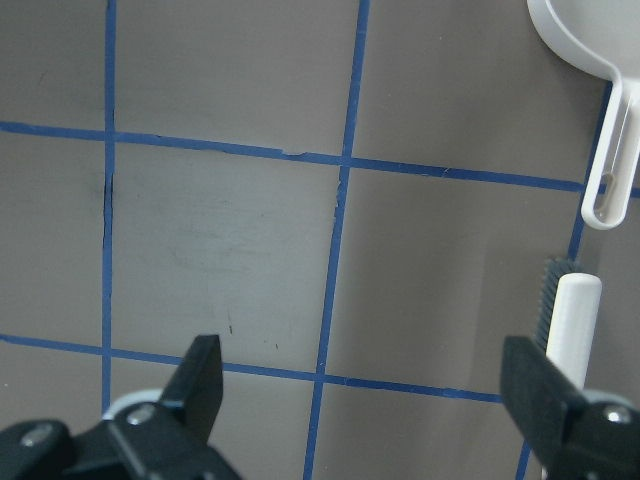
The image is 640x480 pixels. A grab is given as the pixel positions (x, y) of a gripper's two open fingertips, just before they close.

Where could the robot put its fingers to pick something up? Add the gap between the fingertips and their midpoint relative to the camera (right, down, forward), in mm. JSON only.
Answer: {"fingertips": [[525, 322], [598, 322]], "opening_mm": 71, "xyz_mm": [231, 81, 448]}

